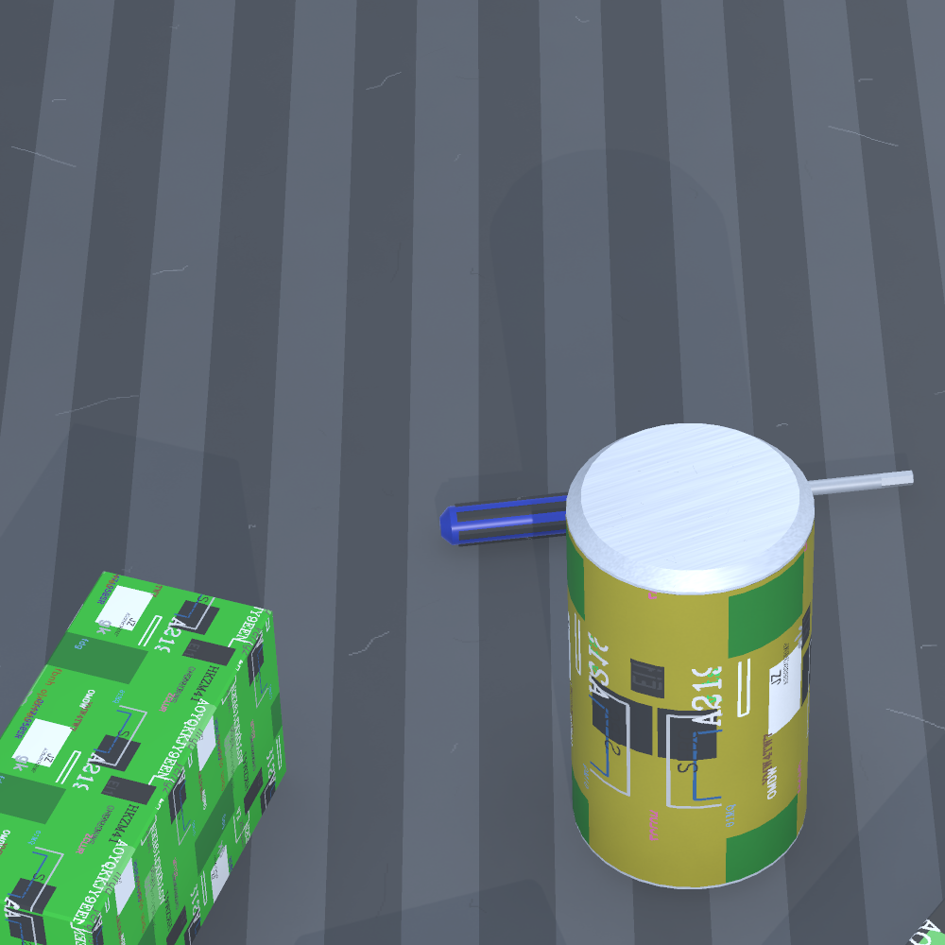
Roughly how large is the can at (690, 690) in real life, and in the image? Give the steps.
Real size: about 13.3 cm
Edges: (690, 423), (690, 888)
Apparent size = 888 - 423 = 465 px
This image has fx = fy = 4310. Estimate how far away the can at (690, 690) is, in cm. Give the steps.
Depth = focal length * real size / apparent size = 4310 * 13.3 / 465 = 123.3 cm
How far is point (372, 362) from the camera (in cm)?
137.4
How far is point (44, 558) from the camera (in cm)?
131.1
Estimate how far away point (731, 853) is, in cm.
119.0
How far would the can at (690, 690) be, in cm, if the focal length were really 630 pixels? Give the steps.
Depth = focal length * real size / apparent size = 630 * 13.3 / 465 = 18.0 cm
